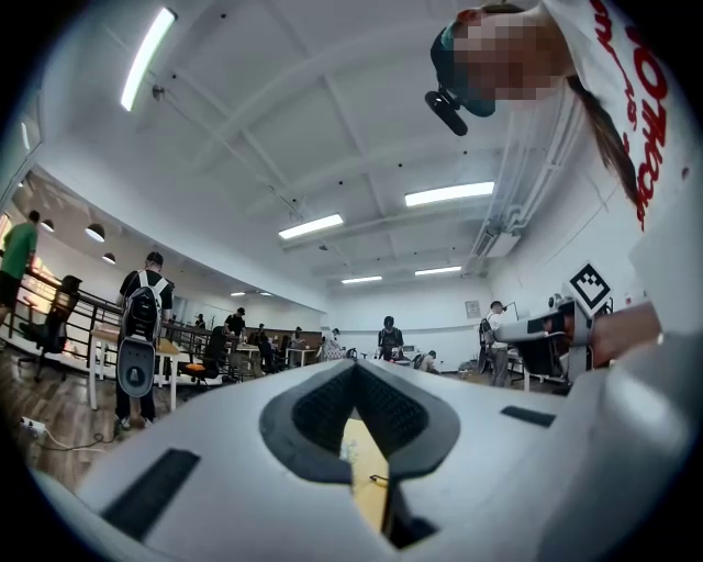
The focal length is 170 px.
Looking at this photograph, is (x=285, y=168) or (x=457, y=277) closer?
(x=285, y=168)

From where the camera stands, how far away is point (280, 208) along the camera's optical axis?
3135mm

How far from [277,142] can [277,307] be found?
5247mm

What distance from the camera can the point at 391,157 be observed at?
6.897ft

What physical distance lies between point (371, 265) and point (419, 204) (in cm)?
228.1

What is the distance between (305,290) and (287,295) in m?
0.83

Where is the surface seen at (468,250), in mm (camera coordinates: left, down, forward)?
(-3150, -801, 3931)

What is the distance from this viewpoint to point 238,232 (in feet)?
10.03

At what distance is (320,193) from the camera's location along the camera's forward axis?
2867mm

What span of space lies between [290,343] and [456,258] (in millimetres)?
5892

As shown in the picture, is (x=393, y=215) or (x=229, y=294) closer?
(x=393, y=215)

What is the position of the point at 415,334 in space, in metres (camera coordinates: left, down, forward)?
(-1.956, 1.671, 4.796)

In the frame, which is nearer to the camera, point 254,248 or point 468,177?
point 468,177

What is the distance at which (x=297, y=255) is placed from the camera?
4.67m

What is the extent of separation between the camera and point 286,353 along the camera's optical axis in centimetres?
515.4

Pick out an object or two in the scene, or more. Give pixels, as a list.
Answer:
- table (355, 450)

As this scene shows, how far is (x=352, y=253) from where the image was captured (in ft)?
14.63

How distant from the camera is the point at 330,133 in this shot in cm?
191.3
